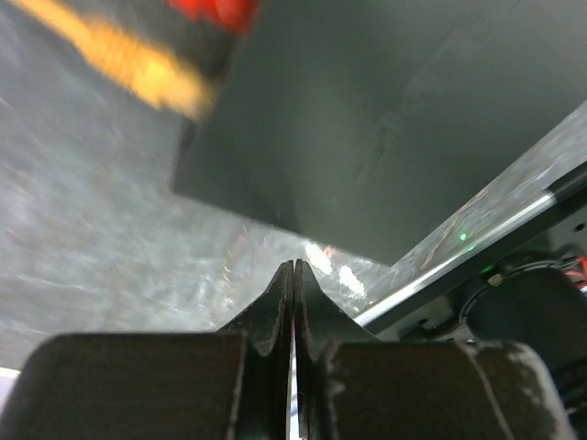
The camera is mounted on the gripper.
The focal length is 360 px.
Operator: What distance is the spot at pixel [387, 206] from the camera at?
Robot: about 13.6 cm
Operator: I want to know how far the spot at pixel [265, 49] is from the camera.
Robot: about 9.3 cm
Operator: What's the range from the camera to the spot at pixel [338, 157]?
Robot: about 11.8 cm
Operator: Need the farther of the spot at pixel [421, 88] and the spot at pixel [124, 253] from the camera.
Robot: the spot at pixel [124, 253]
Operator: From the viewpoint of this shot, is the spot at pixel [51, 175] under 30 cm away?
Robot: yes
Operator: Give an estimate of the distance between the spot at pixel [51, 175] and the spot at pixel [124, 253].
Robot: about 4.6 cm
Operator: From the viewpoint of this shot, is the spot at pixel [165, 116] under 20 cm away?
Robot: yes
